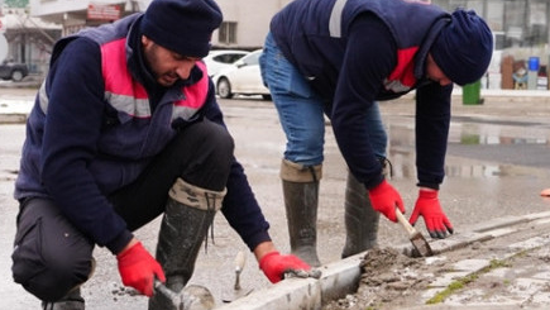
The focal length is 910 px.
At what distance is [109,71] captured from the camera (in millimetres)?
3327

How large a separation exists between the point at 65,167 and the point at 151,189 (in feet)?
1.72

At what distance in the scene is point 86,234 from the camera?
11.0ft

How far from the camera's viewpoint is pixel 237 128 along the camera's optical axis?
570 inches

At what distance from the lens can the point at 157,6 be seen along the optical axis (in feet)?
10.4

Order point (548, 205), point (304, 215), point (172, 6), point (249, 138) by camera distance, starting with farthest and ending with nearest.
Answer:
point (249, 138), point (548, 205), point (304, 215), point (172, 6)

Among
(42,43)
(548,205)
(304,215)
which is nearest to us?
(304,215)

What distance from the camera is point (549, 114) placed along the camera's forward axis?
21.2m

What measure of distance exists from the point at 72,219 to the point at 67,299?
529mm

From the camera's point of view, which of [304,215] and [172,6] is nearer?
[172,6]

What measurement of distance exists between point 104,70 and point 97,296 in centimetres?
125

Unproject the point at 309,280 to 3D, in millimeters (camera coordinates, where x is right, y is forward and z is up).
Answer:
(131, 3503, -476)

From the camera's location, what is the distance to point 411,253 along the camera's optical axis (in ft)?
14.2

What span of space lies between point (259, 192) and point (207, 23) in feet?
13.8

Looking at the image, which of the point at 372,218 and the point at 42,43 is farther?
the point at 42,43

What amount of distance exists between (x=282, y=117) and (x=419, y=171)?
73cm

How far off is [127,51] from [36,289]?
0.92 metres

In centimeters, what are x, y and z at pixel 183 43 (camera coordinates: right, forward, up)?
(-32, 321, 39)

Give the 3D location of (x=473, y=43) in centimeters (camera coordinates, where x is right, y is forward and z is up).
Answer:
(81, 367, 45)

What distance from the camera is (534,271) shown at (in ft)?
13.1

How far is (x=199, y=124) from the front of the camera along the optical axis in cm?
369

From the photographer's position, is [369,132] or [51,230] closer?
[51,230]

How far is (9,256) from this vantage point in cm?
498
